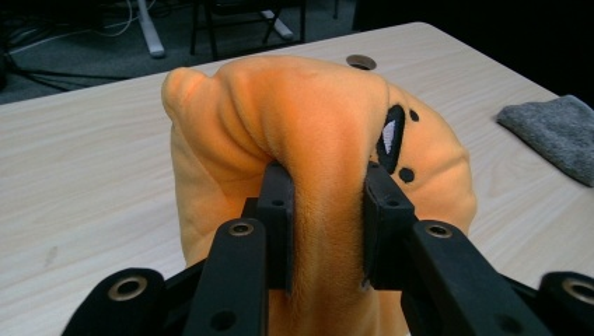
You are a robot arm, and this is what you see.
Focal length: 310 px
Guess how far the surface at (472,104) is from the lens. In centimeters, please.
44.7 centimeters.
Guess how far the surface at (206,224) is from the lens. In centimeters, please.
11.8 centimeters.
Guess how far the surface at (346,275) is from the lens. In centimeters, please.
8.7 centimeters.
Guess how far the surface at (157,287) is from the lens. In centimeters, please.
5.6 centimeters.
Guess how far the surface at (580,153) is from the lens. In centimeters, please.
35.6 centimeters.
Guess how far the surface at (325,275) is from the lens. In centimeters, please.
8.7 centimeters.
